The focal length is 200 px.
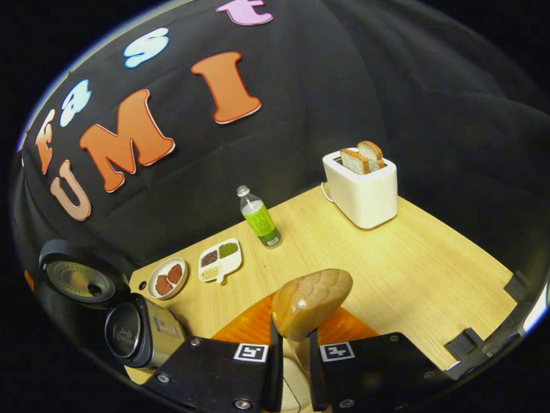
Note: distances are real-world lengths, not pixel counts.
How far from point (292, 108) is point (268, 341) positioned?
74.0cm

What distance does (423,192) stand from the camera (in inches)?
24.75

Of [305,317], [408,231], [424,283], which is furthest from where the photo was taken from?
[408,231]

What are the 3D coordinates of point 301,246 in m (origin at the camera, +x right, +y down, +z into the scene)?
(0.071, 0.121, 0.499)

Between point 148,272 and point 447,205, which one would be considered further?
point 148,272

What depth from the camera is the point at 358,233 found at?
44.8 centimetres

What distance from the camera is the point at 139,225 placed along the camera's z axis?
65.7 centimetres

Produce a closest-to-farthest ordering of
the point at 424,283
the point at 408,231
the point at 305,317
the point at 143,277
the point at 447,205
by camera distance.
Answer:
1. the point at 305,317
2. the point at 424,283
3. the point at 408,231
4. the point at 447,205
5. the point at 143,277

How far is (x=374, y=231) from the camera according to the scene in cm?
42.9

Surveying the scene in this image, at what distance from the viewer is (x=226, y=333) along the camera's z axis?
0.267 ft

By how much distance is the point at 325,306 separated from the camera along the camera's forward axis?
8.1cm

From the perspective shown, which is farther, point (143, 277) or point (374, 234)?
point (143, 277)

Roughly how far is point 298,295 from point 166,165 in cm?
68.2

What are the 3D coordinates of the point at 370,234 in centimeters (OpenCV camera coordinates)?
(23.7, 7.9, 42.9)

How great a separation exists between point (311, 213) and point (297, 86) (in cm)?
53.4

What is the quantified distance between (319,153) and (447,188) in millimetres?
552

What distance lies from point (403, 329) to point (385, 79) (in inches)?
34.80

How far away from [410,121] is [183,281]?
1.03m

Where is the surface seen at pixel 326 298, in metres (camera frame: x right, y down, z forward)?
(0.025, 0.052, 0.083)

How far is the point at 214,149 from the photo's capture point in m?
0.63

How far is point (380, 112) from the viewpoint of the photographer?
0.64 meters

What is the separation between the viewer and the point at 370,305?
0.28 meters

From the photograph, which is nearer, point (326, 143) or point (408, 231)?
point (408, 231)
